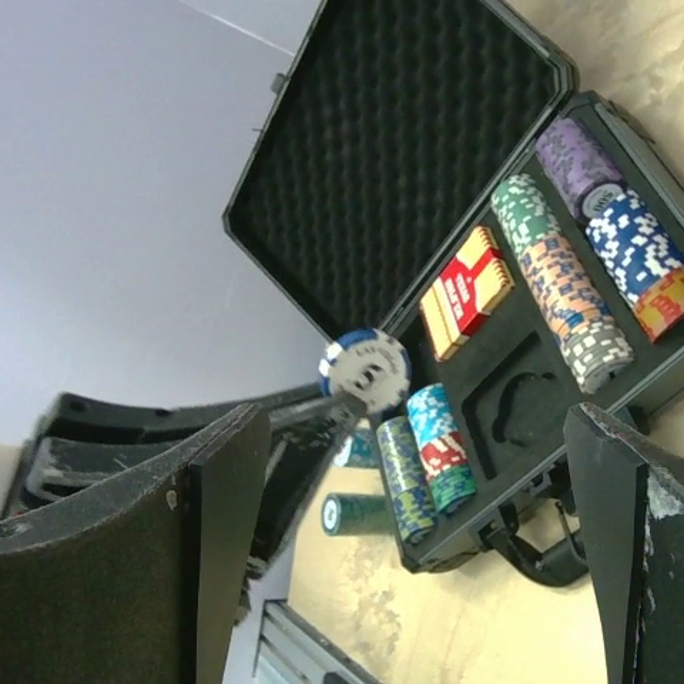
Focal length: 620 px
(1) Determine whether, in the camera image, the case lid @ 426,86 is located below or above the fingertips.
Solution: above
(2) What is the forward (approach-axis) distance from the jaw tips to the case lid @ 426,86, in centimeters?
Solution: 40.2 cm
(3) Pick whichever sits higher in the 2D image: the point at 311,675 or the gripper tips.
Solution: the gripper tips
